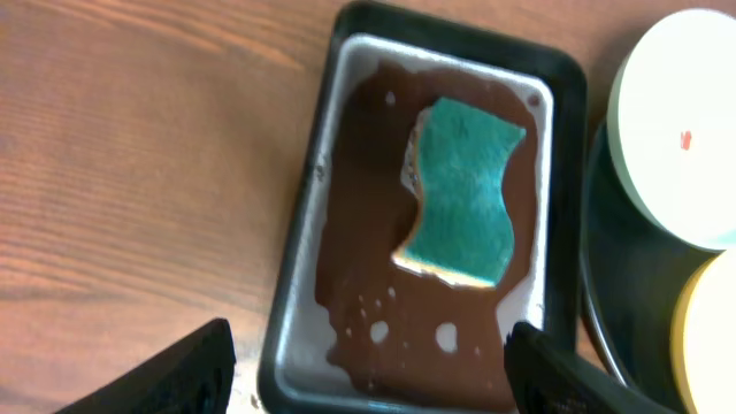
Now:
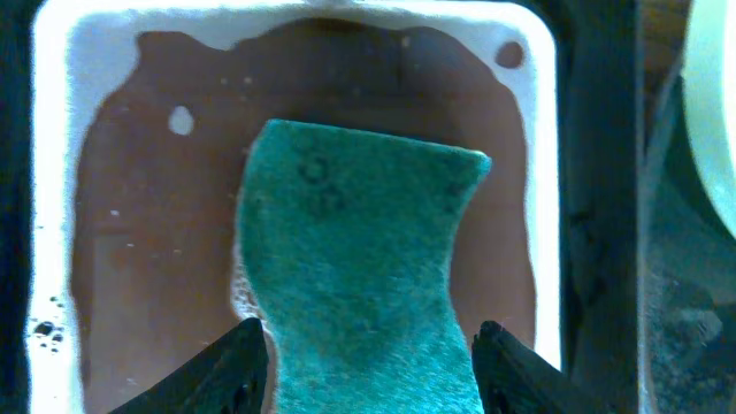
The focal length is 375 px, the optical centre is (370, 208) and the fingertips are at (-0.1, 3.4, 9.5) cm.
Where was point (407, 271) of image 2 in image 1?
[487, 169]
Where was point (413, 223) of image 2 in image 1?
[492, 150]
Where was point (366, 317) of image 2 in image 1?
[470, 181]
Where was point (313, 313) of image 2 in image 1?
[448, 176]
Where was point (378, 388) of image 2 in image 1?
[471, 213]
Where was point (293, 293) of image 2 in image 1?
[440, 168]
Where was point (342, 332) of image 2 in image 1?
[459, 186]
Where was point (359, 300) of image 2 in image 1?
[468, 173]
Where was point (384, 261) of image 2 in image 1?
[480, 161]
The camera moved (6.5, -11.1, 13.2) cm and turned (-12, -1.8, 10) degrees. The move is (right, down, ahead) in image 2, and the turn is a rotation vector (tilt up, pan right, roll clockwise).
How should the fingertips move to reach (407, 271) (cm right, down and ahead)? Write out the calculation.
Match in image 1: (487, 169)
Lens distortion: small
Corrected for the turn = (487, 169) rotated by (12, 1.8, -10) degrees = (490, 64)
Shift in y = 64 - 271 = -207 px
Pixels from centre = 64 - 208 = -144 px
Depth = (focal length · move down - pixels from centre · move ahead) / shift = (375 · (-11.1) - (-144) · 13.2) / (-207) = (-4162.5 - (-1900.8)) / (-207) = -2261.7 / (-207) = 10.9 cm
Right of the camera = (x - centre x) · depth / focal length = (407 - 370) · 10.9 / 375 = 1.1 cm
Down from the camera = (y - centre y) · depth / focal length = (271 - 208) · 10.9 / 375 = 1.8 cm
Offset = (right, down, depth) - fingertips = (1.1, 1.8, 10.9) - (-0.1, 3.4, 9.5) = (1.2, -1.6, 1.4) cm
Between the fingers? no
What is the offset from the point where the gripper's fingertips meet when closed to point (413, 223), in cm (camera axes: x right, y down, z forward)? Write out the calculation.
Match in image 1: (492, 150)
Lens distortion: small
Corrected for the turn = (492, 150) rotated by (12, 1.8, -10) degrees = (493, 41)
Shift in y = 41 - 223 = -182 px
Pixels from centre = 41 - 208 = -167 px
Depth = (focal length · move down - pixels from centre · move ahead) / shift = (375 · (-11.1) - (-167) · 13.2) / (-182) = (-4162.5 - (-2204.4)) / (-182) = -1958.1 / (-182) = 10.8 cm
Right of the camera = (x - centre x) · depth / focal length = (413 - 370) · 10.8 / 375 = 1.2 cm
Down from the camera = (y - centre y) · depth / focal length = (223 - 208) · 10.8 / 375 = 0.4 cm
Offset = (right, down, depth) - fingertips = (1.2, 0.4, 10.8) - (-0.1, 3.4, 9.5) = (1.3, -3.0, 1.3) cm
Between the fingers? no
